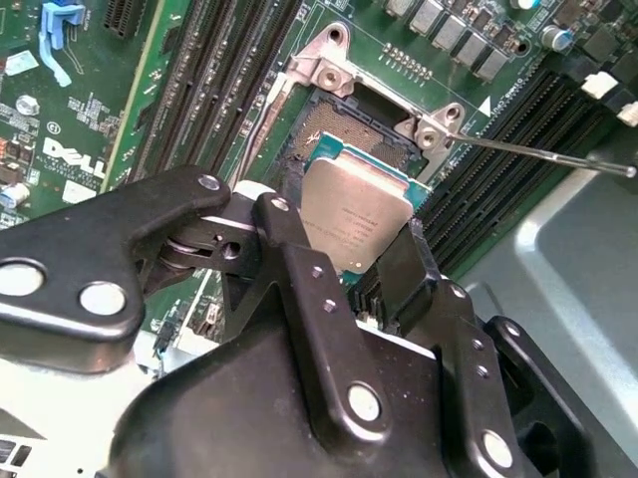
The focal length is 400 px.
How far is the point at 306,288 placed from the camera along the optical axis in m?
0.078

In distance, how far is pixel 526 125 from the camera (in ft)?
0.522

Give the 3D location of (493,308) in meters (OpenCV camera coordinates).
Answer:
(0.082, 0.033, 0.183)

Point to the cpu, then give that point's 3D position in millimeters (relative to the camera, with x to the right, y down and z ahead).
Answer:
(357, 211), at (14, -9, 146)

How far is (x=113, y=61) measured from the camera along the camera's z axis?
0.146m

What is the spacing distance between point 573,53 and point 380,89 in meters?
0.072

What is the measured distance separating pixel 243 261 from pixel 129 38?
0.308 ft

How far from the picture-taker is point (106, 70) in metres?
0.148

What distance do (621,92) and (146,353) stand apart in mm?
285

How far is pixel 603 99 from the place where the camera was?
0.138 meters

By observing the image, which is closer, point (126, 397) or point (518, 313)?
point (126, 397)

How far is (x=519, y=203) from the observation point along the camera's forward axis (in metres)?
0.180

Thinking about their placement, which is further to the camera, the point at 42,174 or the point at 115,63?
the point at 42,174

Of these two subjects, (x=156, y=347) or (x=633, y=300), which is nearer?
(x=633, y=300)

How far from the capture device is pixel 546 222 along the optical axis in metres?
0.182

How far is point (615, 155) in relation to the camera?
0.533 ft

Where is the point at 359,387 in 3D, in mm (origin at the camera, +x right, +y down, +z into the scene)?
(7, 24, 63)

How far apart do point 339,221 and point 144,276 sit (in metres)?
0.076
